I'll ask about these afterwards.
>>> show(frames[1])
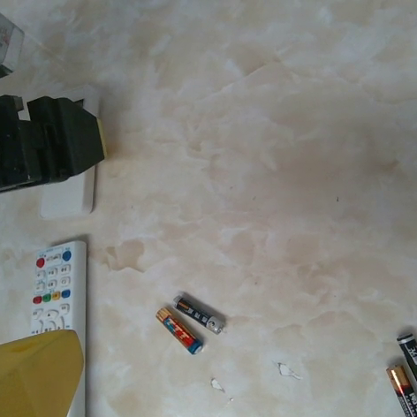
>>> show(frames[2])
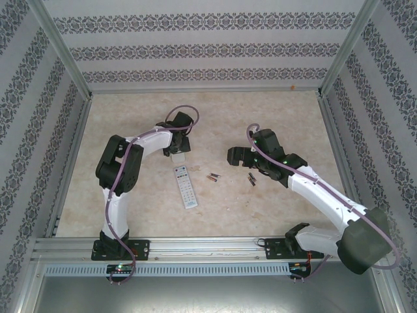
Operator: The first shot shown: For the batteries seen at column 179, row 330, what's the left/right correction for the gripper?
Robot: Left by 5.1 cm.
